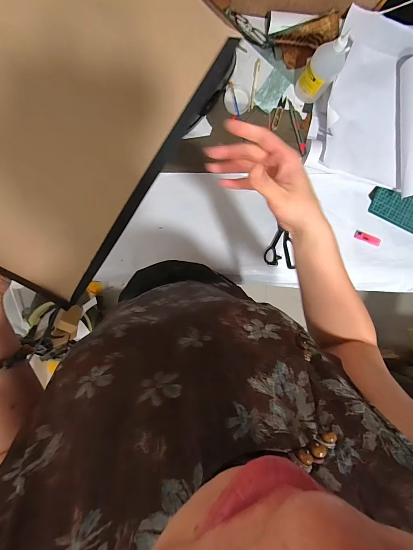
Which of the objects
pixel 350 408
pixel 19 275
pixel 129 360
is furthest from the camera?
pixel 19 275

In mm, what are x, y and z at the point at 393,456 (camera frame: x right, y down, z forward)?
(130, 127, 193)

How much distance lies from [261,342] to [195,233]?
0.534 meters

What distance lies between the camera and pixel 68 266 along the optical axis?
325mm

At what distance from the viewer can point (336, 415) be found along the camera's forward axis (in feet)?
0.715

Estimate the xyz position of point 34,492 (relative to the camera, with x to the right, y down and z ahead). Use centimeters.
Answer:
(-11.6, 14.7, 18.7)

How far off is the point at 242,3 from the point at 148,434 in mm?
1008

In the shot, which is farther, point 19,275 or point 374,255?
point 374,255

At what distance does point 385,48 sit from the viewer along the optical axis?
743 millimetres

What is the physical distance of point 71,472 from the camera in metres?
0.189

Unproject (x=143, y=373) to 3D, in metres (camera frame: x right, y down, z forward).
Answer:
(-0.054, 0.085, 0.237)

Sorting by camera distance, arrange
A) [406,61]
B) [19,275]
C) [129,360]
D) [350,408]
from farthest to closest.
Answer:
1. [406,61]
2. [19,275]
3. [129,360]
4. [350,408]

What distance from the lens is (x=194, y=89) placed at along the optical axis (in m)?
0.255

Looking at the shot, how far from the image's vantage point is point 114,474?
0.177m

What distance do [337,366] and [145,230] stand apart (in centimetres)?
58.2

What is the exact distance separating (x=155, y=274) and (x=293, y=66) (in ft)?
2.286

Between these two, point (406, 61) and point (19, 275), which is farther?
point (406, 61)

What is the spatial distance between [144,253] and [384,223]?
0.697 metres

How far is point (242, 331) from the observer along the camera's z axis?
0.896ft

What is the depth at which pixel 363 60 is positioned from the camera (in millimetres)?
749

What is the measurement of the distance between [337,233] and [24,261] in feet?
2.537

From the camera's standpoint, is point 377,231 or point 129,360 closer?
point 129,360

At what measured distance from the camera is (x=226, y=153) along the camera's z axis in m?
0.341
